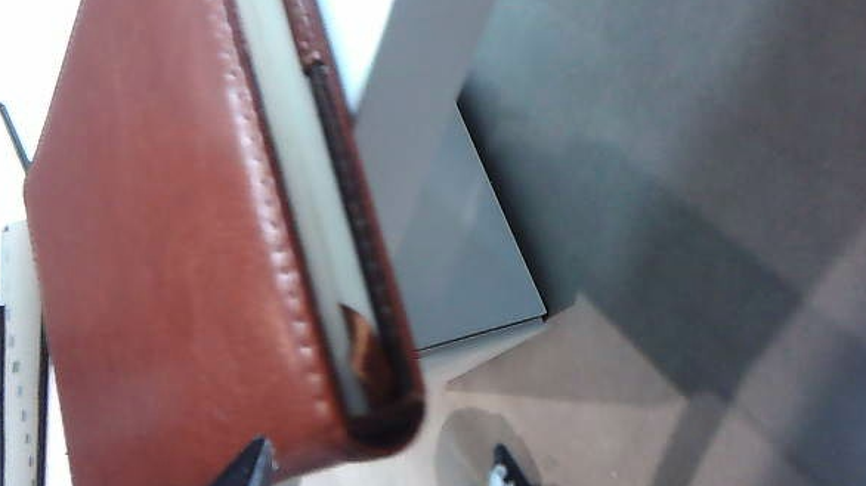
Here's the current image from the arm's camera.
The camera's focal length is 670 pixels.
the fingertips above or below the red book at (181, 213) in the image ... below
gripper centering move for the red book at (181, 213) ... 4.6 cm to the left / 0.3 cm up
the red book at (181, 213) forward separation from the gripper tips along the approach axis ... 5.3 cm
